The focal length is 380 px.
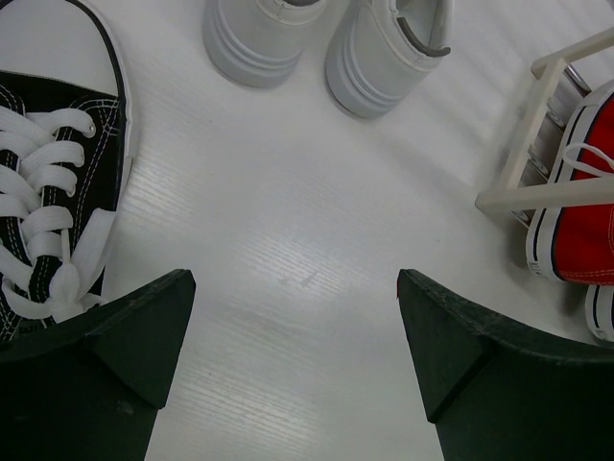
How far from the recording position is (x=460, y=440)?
0.09 meters

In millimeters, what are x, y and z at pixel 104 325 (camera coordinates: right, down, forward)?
(-49, 21, 89)

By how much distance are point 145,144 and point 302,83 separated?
0.13m

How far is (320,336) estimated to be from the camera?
30.0cm

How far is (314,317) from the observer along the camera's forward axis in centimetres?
29.7

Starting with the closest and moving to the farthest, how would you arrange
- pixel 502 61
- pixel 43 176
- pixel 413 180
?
pixel 43 176
pixel 413 180
pixel 502 61

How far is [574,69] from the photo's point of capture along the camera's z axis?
400 mm

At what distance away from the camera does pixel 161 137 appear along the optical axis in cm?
25.0

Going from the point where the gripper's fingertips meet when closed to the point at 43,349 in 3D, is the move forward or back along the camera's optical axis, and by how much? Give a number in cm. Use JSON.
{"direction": "back", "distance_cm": 7.7}

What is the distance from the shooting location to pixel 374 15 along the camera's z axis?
24.4 centimetres

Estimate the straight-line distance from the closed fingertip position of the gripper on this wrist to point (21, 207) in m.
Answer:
0.12

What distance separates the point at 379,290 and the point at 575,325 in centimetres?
28.2

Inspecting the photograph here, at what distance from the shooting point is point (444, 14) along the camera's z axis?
264 mm

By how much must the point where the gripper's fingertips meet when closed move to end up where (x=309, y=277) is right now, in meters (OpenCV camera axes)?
(0.006, 0.016, 0.146)

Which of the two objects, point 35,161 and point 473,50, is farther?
point 473,50

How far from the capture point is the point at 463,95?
36.2 cm

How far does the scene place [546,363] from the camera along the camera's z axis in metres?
0.06

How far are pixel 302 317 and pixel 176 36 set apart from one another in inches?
8.67

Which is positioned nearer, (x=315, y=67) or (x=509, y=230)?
(x=315, y=67)

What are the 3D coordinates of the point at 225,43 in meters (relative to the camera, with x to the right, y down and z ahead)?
(-0.054, -0.124, 0.241)

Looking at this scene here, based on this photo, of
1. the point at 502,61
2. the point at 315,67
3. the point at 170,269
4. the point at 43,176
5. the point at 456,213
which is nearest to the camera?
the point at 43,176

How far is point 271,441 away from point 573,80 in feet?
1.54

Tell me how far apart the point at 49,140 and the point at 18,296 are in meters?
0.08

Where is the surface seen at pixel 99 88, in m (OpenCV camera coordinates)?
(-0.113, -0.079, 0.199)

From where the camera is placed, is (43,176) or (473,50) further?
(473,50)

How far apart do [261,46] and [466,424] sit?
229 mm

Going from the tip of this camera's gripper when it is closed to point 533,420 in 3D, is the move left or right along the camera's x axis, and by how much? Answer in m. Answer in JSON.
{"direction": "right", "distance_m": 0.044}
